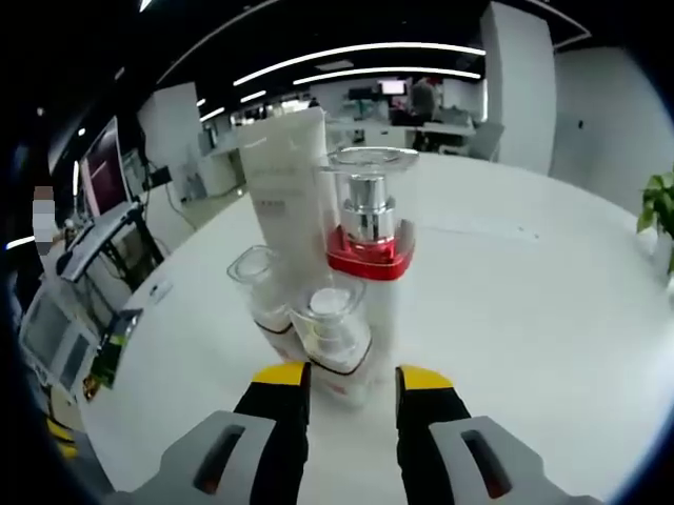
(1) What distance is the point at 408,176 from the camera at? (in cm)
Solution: Approximately 54 cm
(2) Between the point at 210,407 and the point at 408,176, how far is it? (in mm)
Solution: Approximately 613 mm
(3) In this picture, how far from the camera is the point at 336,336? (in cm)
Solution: Approximately 9 cm
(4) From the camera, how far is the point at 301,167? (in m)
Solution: Approximately 0.09 m
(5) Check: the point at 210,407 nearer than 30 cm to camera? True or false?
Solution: True
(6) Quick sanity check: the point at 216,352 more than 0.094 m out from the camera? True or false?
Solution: True
